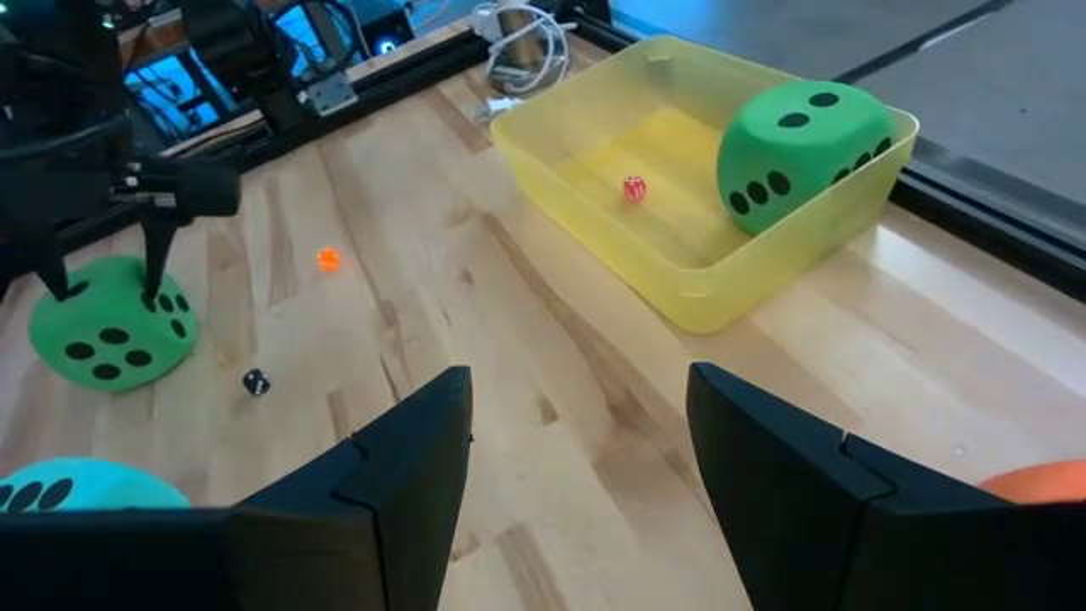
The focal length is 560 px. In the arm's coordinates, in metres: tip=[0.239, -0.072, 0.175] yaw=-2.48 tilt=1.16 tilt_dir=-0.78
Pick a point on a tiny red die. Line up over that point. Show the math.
Tiny red die: pixel (635, 187)
Where the gripper would land: below the picture
Error right in the picture ≈ 0.014 m
Error up in the picture ≈ 0.313 m
Picture right, in the arm's axes = (cos(yaw), sin(yaw)) = (cos(-2.48), sin(-2.48)) = (-0.789, -0.614)
Picture up, in the arm's axes = (-sin(yaw), cos(yaw)) = (0.614, -0.789)
Move = error right × picture right + error up × picture up = 0.014 × (-0.789, -0.614) + 0.313 × (0.614, -0.789) = (0.181, -0.256) m
Target = tip + move = (0.239, -0.072) + (0.181, -0.256) = (0.420, -0.328) m
Distance to move = √(0.181² + (-0.256)²) = 0.314 m
Lined up to begin with (within 0.02 m)? 0.314 ≥ 0.02, so no
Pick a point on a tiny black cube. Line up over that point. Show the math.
Tiny black cube: pixel (255, 381)
Where the gripper would land: below the picture
Error right in the picture ≈ -0.275 m
Error up in the picture ≈ 0.176 m
Picture right, in the arm's axes = (cos(yaw), sin(yaw)) = (cos(-2.48), sin(-2.48)) = (-0.789, -0.614)
Picture up, in the arm's axes = (-sin(yaw), cos(yaw)) = (0.614, -0.789)
Move = error right × picture right + error up × picture up = -0.275 × (-0.789, -0.614) + 0.176 × (0.614, -0.789) = (0.325, 0.030) m
Target = tip + move = (0.239, -0.072) + (0.325, 0.030) = (0.564, -0.042) m
Distance to move = √(0.325² + 0.030²) = 0.326 m
Lined up to begin with (within 0.02 m)? 0.326 ≥ 0.02, so no
